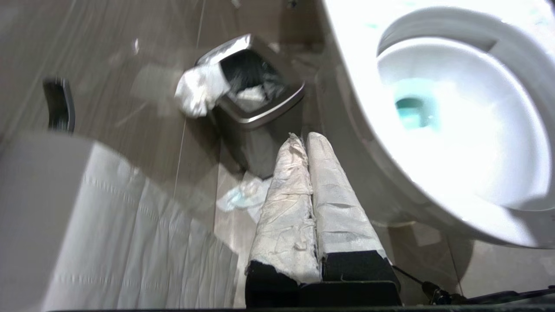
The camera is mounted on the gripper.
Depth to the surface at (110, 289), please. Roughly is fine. 7in
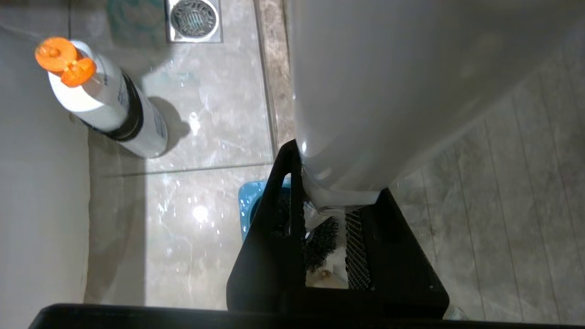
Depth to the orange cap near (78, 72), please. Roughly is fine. 9in
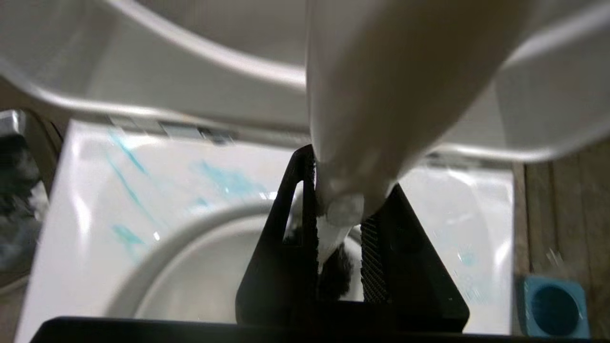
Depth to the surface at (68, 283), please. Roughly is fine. 9in
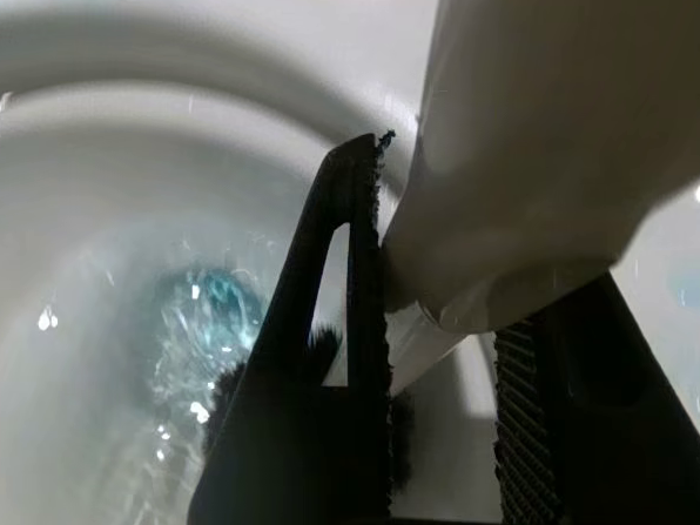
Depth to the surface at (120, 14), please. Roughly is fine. 9in
